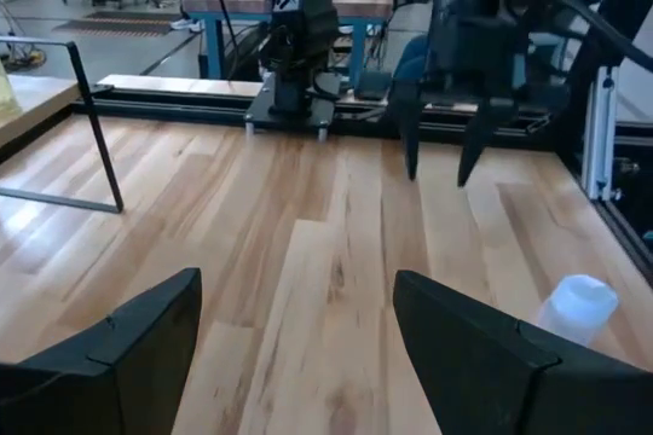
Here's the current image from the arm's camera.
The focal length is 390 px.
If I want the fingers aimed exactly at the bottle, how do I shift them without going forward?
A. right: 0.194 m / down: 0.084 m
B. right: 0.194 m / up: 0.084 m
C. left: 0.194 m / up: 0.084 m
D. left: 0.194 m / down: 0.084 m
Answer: A
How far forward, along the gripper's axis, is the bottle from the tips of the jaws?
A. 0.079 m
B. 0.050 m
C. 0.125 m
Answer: C
